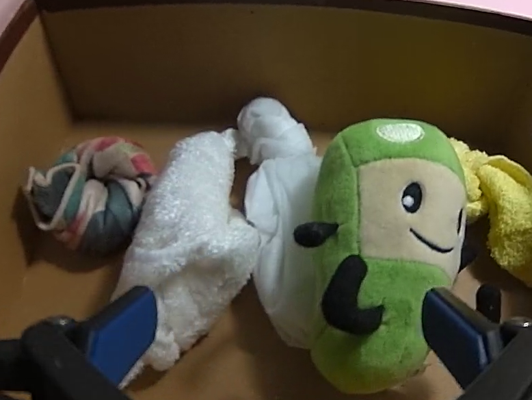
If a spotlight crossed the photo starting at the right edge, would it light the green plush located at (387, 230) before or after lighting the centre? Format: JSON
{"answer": "before"}
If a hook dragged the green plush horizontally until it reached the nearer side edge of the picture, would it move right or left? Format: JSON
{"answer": "right"}
